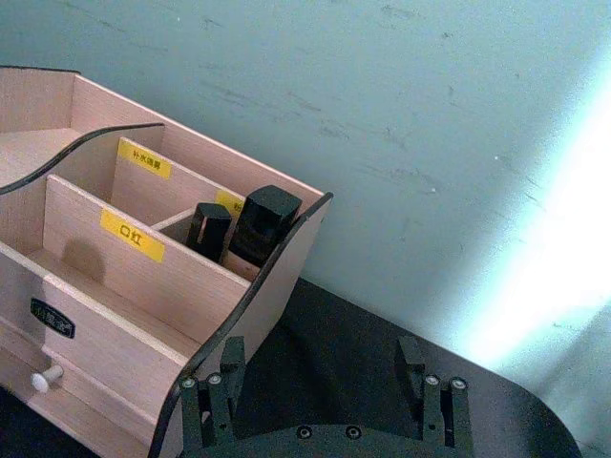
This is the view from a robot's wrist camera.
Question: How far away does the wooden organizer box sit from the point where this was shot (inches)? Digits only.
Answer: 9.8

